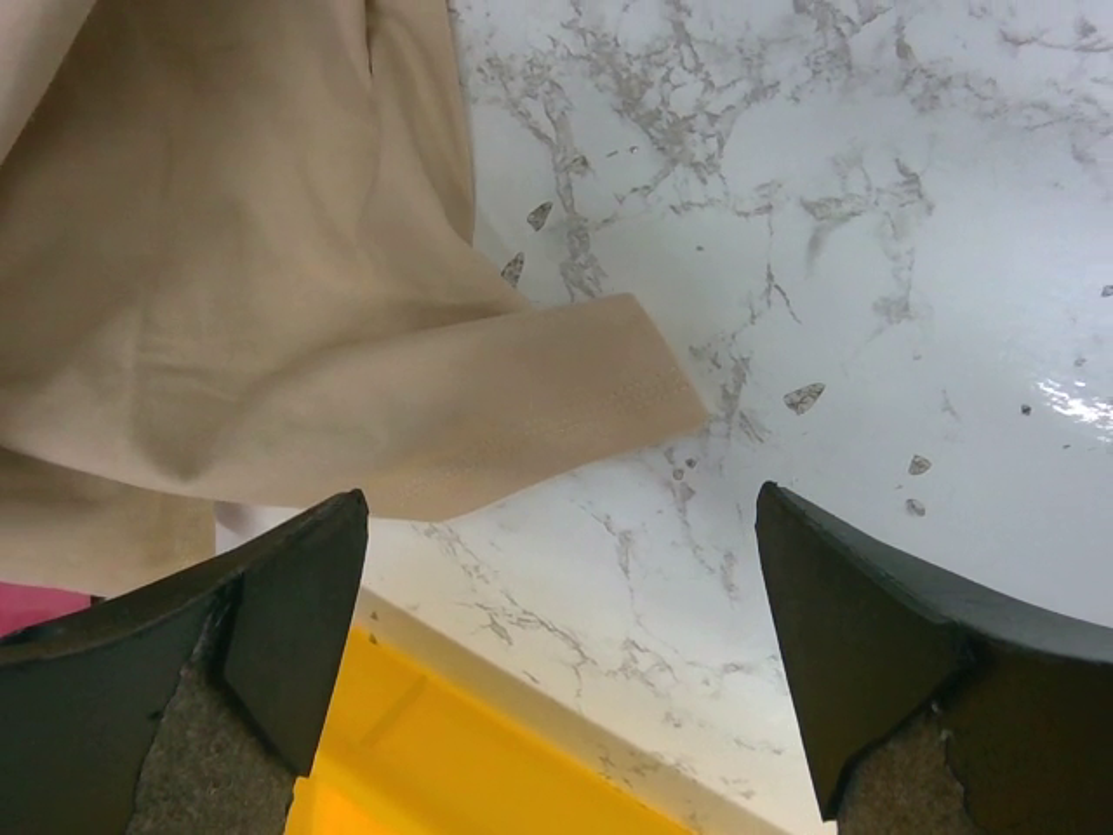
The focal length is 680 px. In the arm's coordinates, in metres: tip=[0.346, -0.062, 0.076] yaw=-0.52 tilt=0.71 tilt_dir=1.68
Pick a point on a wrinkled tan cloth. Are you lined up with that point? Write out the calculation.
Wrinkled tan cloth: pixel (253, 308)
Where the gripper would land, going straight down: (650, 426)
Error right in the image ≈ -0.132 m
Error up in the image ≈ 0.029 m
Image right, in the arm's axes = (cos(yaw), sin(yaw)) = (cos(-0.52), sin(-0.52)) = (0.868, -0.497)
Image up, in the arm's axes = (-sin(yaw), cos(yaw)) = (0.497, 0.868)
Move = error right × image right + error up × image up = -0.132 × (0.868, -0.497) + 0.029 × (0.497, 0.868) = (-0.100, 0.091) m
New position = tip + move = (0.346, -0.062) + (-0.100, 0.091) = (0.246, 0.029) m
Length of the move = √((-0.100)² + 0.091²) = 0.135 m
Lined up (within 0.02 m)? 0.135 ≥ 0.02, so no
